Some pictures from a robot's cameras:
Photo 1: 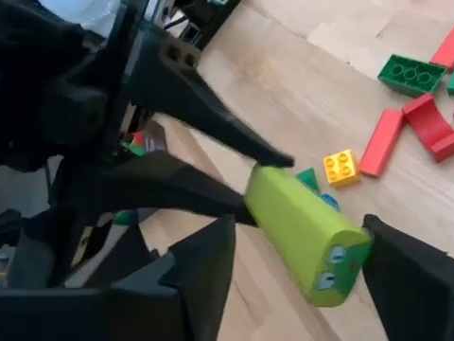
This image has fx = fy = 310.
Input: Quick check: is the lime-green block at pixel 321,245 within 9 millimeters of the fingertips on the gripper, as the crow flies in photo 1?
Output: Nope.
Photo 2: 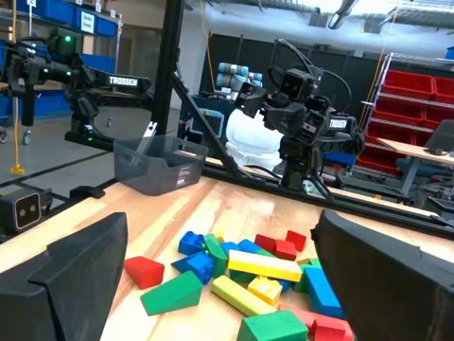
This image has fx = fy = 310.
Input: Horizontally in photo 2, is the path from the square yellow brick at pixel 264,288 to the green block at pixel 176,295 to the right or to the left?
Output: Left.
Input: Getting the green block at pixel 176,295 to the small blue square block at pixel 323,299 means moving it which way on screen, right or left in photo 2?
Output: Right.
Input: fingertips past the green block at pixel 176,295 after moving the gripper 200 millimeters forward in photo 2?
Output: Yep.
